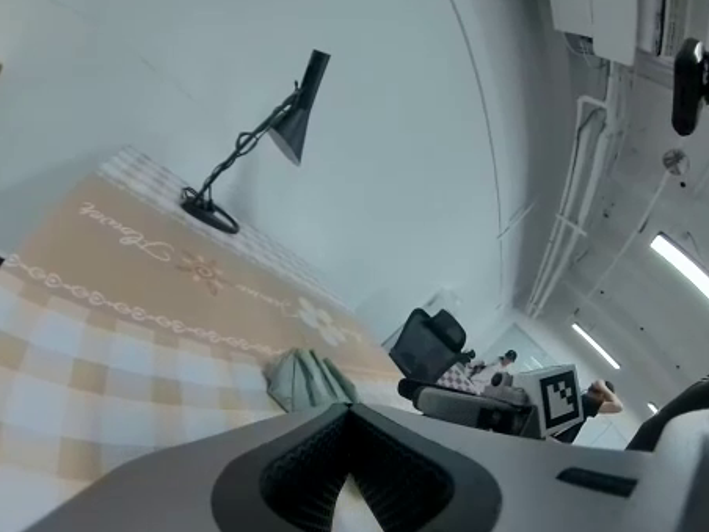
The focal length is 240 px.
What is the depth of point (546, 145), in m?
1.459
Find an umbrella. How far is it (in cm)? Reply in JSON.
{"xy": [306, 378], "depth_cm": 28.1}
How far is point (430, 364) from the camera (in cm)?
139.8
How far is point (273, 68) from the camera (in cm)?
58.7
